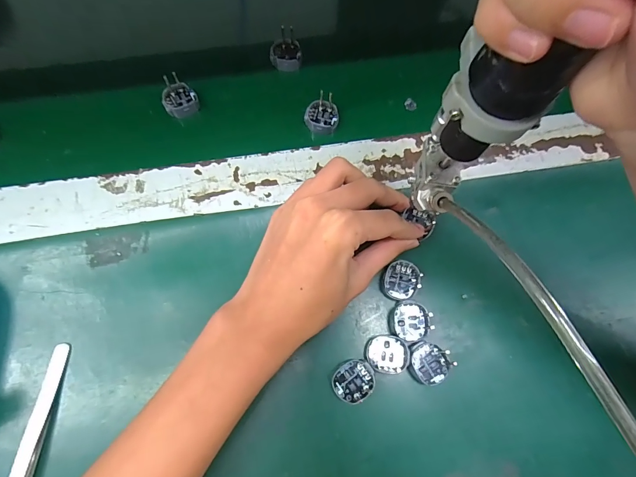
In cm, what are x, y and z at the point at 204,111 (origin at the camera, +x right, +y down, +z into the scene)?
(-10.7, -12.0, 32.7)

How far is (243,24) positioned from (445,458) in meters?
1.171

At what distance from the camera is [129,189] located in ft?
0.906

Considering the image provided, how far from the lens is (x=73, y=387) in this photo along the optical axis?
0.235 m

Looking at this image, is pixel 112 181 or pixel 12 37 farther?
pixel 12 37

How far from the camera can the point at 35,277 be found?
0.826 ft

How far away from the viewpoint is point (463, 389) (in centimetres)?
24.1

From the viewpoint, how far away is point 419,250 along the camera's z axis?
0.261 m

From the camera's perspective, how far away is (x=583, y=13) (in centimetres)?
8.8

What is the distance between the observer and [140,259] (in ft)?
0.836

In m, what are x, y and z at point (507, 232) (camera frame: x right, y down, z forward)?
(0.151, -0.005, 0.277)

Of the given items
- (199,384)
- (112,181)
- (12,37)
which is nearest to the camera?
(199,384)

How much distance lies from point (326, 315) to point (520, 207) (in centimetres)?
18.2

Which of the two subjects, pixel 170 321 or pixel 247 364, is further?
pixel 170 321

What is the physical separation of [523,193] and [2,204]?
40.7 cm

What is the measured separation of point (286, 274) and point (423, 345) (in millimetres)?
111

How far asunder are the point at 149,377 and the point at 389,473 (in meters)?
0.171

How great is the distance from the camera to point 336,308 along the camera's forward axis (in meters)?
0.218

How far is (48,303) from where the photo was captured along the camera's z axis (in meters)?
0.248

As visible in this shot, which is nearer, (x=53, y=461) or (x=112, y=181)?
(x=53, y=461)

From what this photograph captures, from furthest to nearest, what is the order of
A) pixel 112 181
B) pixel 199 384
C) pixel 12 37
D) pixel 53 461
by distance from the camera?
1. pixel 12 37
2. pixel 112 181
3. pixel 53 461
4. pixel 199 384

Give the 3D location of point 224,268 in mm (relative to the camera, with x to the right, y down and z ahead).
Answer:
(-71, 23, 265)

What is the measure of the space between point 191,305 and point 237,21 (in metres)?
1.053
